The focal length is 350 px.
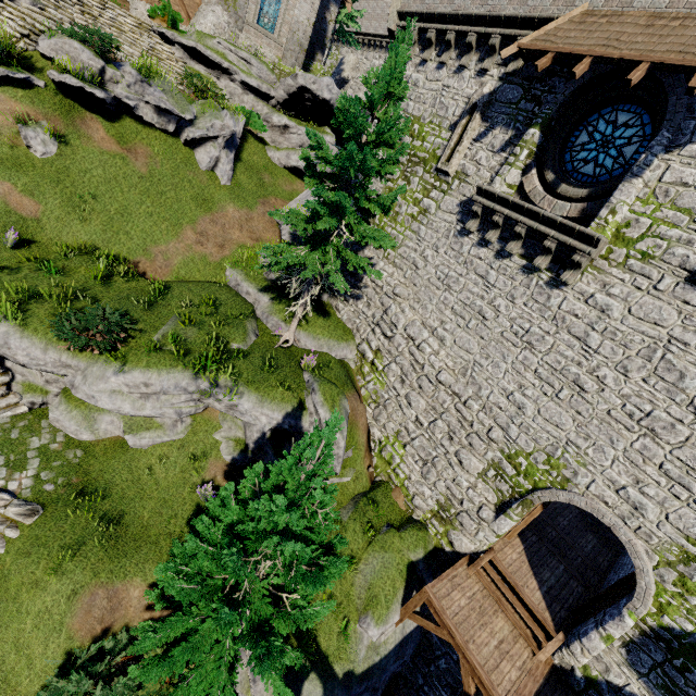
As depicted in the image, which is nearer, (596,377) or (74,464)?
(596,377)

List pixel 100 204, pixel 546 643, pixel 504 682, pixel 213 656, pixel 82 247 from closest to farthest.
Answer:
1. pixel 213 656
2. pixel 504 682
3. pixel 546 643
4. pixel 82 247
5. pixel 100 204

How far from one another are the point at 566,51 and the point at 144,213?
619 inches

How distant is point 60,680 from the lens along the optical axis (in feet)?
23.6

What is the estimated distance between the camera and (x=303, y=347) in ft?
47.3

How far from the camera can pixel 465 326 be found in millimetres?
12070

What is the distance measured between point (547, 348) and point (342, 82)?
125ft

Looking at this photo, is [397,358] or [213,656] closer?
[213,656]

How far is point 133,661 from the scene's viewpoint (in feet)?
26.7

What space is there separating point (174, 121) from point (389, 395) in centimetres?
1600

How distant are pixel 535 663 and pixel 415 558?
3.88 metres

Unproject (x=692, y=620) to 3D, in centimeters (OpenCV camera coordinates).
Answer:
(779, 616, 788)

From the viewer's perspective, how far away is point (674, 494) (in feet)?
26.5

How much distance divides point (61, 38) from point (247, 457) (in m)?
17.3

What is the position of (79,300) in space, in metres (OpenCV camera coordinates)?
(-8.97, -1.58, 11.65)

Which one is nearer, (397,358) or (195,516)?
(195,516)

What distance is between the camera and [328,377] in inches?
500

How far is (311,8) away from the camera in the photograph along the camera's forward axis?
2273 cm

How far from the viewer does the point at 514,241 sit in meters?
10.6

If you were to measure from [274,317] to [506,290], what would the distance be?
29.2ft

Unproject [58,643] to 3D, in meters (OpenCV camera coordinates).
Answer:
(-6.44, 6.56, 7.73)

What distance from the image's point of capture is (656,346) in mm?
8328

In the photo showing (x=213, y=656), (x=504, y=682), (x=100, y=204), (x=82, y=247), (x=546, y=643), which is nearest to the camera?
(x=213, y=656)
